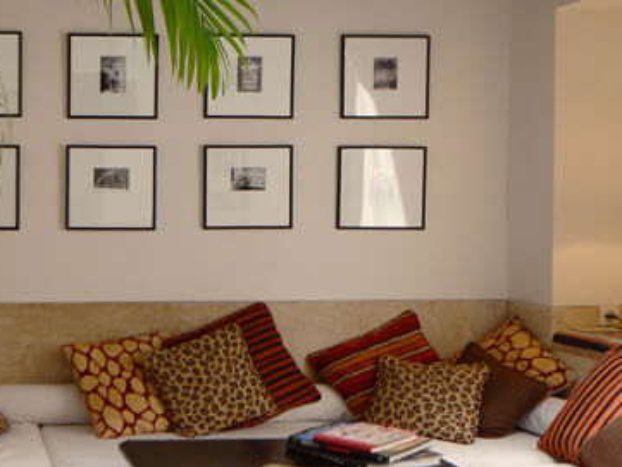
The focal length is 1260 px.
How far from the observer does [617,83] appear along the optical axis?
18.3ft

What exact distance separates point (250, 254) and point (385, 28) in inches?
48.2

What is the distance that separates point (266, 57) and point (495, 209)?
1301 millimetres

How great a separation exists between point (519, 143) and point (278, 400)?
5.36 feet

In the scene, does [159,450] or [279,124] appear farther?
[279,124]

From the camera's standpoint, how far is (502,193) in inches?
235

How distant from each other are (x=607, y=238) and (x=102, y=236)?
227cm

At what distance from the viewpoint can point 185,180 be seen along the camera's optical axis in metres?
5.75

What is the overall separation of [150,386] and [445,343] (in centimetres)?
143

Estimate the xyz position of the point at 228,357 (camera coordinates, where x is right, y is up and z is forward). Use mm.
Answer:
(-351, -527, 5388)

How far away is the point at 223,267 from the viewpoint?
5.79 metres

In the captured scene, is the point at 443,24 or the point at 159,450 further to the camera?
the point at 443,24

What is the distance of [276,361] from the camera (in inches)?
220

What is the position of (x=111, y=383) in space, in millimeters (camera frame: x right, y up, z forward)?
(-836, -627, 5318)

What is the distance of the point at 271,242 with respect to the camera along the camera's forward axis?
5819 millimetres

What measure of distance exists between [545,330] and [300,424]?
3.82 ft

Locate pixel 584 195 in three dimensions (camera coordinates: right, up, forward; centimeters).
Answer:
(122, 17, 559)

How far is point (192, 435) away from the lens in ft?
17.1

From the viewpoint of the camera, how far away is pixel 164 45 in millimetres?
5547

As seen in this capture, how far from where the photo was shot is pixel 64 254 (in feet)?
18.7
